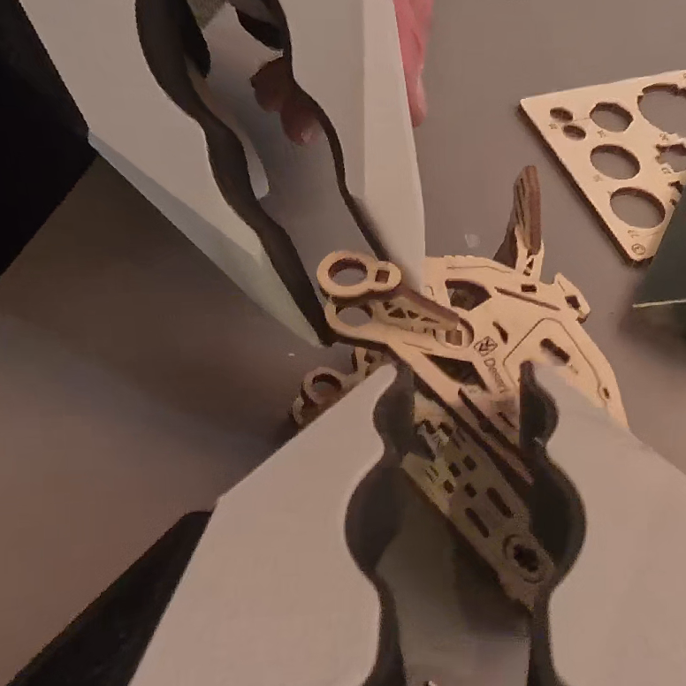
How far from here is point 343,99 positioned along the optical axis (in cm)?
15.3

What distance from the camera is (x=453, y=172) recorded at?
0.272 m

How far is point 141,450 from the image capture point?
0.664 ft

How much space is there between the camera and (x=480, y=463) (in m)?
0.154
